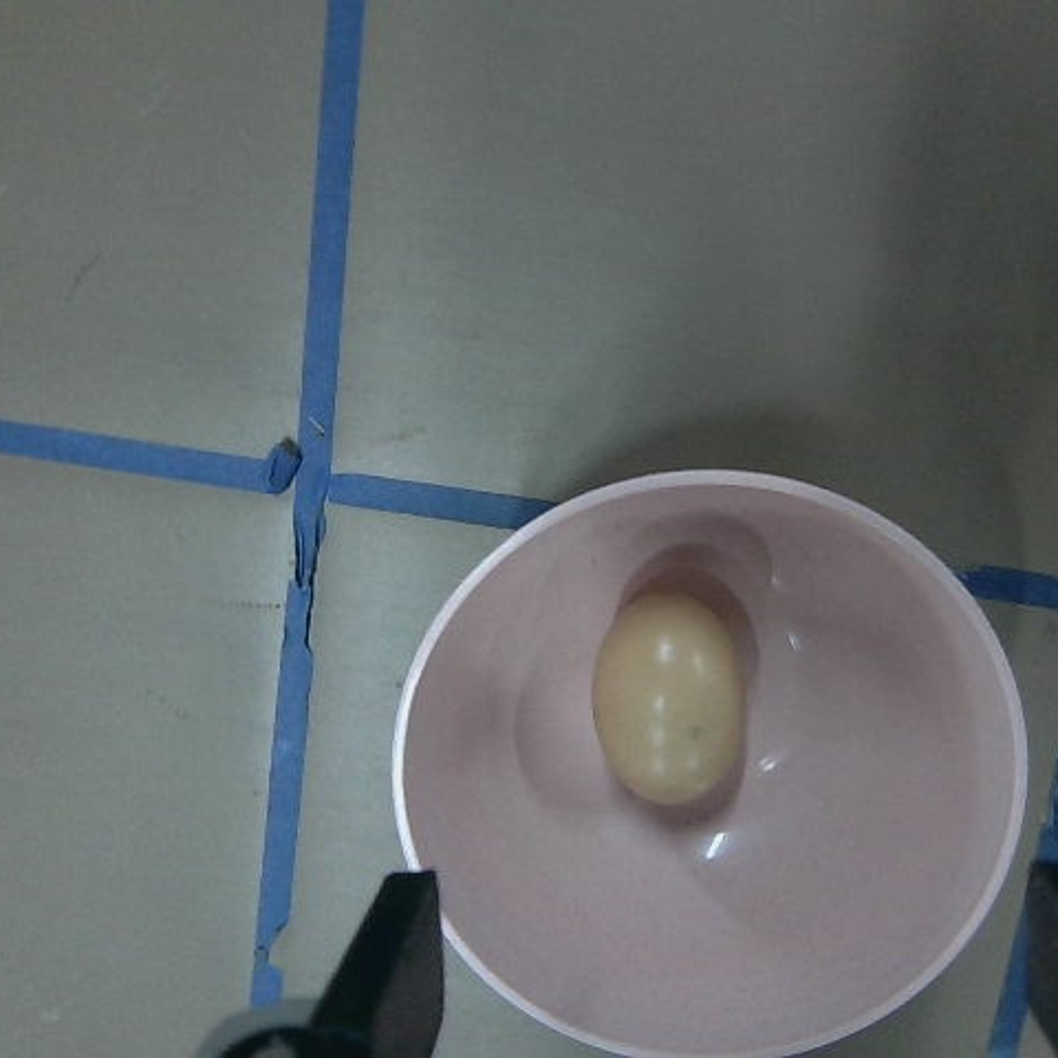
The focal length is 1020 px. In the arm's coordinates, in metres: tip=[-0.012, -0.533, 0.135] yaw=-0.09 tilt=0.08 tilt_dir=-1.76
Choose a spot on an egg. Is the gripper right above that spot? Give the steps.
Egg: pixel (668, 682)
Where the gripper would land: (697, 675)
Offset right in the image ≈ -0.007 m
Offset up in the image ≈ -0.002 m
Image right, in the arm's axes = (cos(yaw), sin(yaw)) = (cos(-0.09), sin(-0.09)) = (0.996, -0.090)
Image up, in the arm's axes = (-sin(yaw), cos(yaw)) = (0.090, 0.996)
Move = offset right × image right + offset up × image up = -0.007 × (0.996, -0.090) + (-0.002) × (0.090, 0.996) = (-0.007, -0.001) m
Goal = tip + move = (-0.012, -0.533) + (-0.007, -0.001) = (-0.019, -0.534) m
Distance to move = √((-0.007)² + (-0.001)²) = 0.007 m
Lined up (within 0.02 m)? 0.007 < 0.02, so yes
